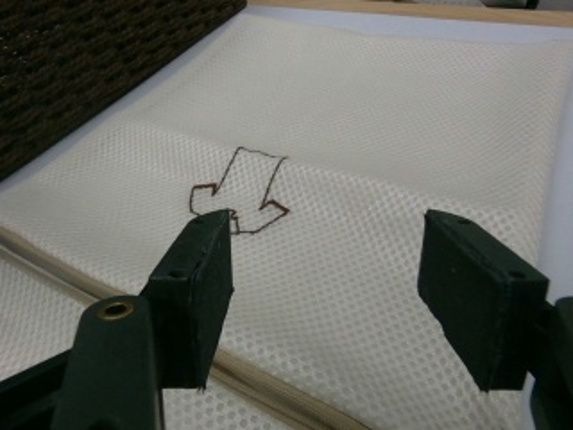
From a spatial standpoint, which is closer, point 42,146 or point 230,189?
point 230,189

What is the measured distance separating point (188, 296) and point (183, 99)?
0.267m

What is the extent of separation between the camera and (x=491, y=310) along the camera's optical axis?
69 millimetres

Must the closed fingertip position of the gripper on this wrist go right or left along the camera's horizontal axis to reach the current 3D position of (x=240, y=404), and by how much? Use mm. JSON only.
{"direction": "left", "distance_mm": 28}

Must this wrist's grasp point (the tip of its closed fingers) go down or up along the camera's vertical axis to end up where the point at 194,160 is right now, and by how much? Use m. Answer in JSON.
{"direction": "up", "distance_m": 0.041}

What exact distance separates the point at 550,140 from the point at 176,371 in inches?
9.35

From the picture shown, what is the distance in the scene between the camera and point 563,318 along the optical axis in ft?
0.202

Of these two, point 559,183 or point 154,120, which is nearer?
point 559,183

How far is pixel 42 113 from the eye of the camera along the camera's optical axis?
0.902 ft

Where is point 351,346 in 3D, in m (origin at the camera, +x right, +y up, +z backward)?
(0.026, -0.052, -0.154)

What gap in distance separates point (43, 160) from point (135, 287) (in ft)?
0.529

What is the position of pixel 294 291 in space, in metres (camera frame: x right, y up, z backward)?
(0.004, -0.034, -0.176)

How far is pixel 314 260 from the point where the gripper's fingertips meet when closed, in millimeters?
77

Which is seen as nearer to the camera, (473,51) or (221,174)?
(221,174)

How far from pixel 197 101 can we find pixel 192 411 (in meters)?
0.230

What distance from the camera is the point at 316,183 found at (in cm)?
21.7

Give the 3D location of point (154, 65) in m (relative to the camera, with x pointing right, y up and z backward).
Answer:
(-0.117, 0.133, -0.347)

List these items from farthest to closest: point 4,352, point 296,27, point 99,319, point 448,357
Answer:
point 296,27, point 4,352, point 448,357, point 99,319

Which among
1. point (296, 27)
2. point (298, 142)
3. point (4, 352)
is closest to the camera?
point (4, 352)

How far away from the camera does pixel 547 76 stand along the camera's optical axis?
0.259m

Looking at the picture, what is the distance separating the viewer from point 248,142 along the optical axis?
259 millimetres

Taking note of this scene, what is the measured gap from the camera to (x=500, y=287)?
6.7cm

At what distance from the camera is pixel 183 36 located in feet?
1.209

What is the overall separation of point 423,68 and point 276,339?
0.240 m

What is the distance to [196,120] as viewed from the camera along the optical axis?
282 millimetres

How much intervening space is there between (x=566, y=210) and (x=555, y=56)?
0.147m

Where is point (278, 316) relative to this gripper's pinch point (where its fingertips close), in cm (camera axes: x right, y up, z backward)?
(-1.4, -3.6, -5.3)
